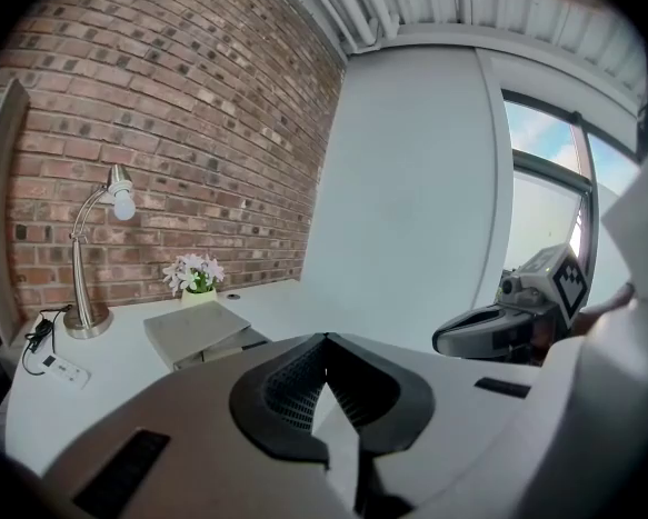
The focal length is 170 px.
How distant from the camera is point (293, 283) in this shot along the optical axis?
1031mm

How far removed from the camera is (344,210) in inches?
40.08

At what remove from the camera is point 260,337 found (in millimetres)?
427

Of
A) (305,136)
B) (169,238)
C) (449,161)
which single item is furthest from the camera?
(305,136)

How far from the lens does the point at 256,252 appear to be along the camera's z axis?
805 millimetres

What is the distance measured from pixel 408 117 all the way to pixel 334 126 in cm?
51.9

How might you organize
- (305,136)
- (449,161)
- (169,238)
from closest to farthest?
(169,238)
(449,161)
(305,136)

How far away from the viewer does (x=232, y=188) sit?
0.61 m

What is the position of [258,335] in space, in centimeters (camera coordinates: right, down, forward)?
(-18.2, 21.2, 43.1)

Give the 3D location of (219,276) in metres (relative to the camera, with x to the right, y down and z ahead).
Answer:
(-0.338, 0.056, 0.492)

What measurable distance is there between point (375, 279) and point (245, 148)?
91.9 cm

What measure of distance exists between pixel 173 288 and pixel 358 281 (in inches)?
34.70

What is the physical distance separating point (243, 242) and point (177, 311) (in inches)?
16.52

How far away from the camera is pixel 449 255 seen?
73.1 centimetres

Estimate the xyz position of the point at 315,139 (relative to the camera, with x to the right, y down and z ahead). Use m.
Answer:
(-0.055, -0.759, 0.921)

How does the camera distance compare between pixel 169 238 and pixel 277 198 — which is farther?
pixel 277 198

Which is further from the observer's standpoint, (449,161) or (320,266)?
(320,266)

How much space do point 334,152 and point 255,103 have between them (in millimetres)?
621

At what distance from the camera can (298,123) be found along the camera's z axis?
0.78 metres

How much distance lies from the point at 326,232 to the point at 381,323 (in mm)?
658

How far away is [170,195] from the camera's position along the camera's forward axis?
1.363 ft

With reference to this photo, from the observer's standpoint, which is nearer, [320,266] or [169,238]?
[169,238]

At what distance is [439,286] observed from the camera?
0.76 metres
